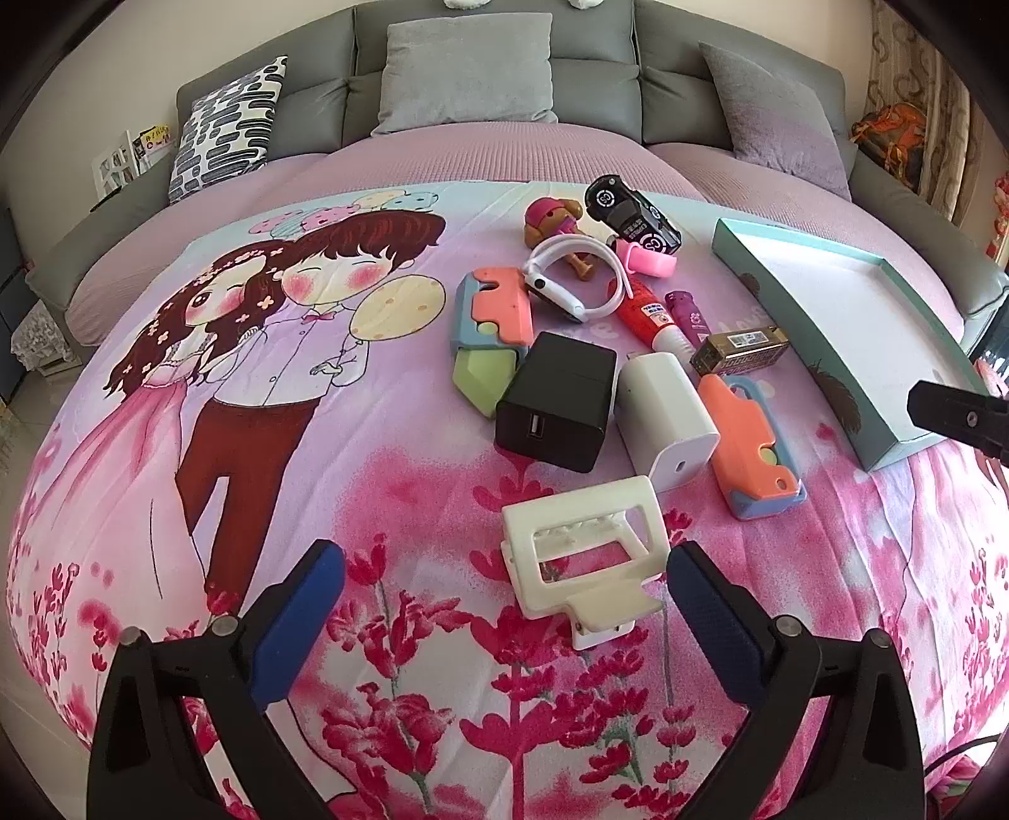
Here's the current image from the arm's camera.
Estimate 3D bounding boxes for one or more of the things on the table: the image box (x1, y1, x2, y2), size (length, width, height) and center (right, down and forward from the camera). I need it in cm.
white plastic hair clip: [501, 476, 670, 651]; [5.1, 4.6, 2.7]; [2.7, 5.1, 11.3] cm
black power adapter: [495, 332, 617, 473]; [5.0, 4.0, 2.6]; [2.4, -0.4, 16.0] cm

